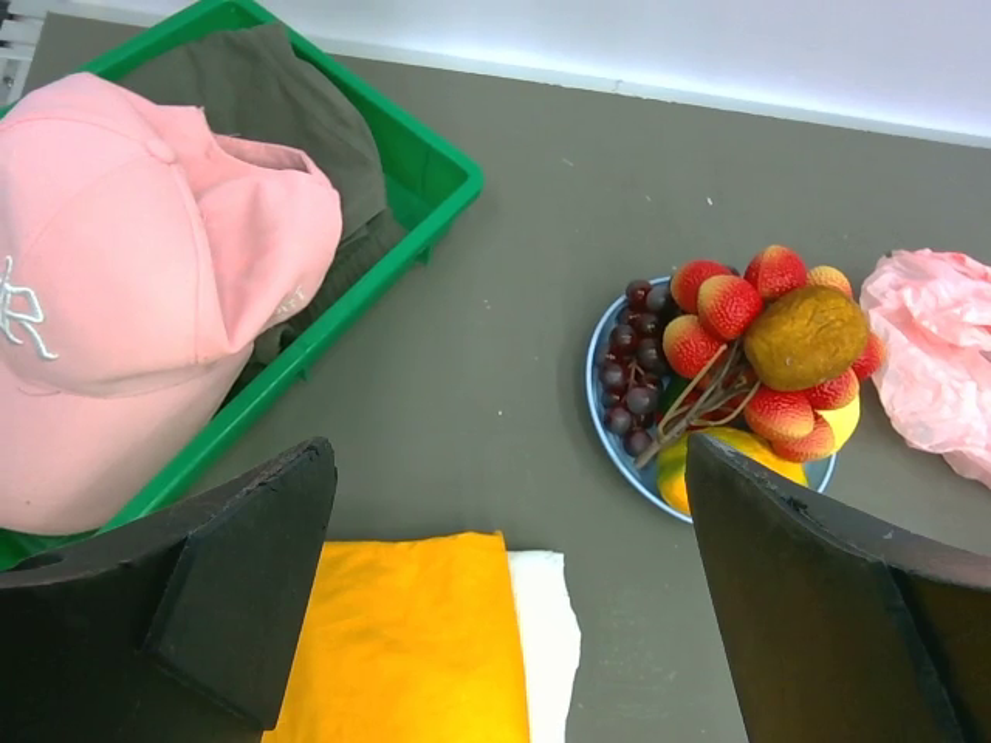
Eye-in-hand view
In which direction, leftward or rightward from the camera, would a sideways sweep of the pink fabric cap at (140, 277) bring it into contact with the brown kiwi?
a. leftward
b. rightward
b. rightward

If you were moving the brown kiwi instead, would you move it left or right, as the camera sees it, to put it dead centre?
a. left
b. right
a. left

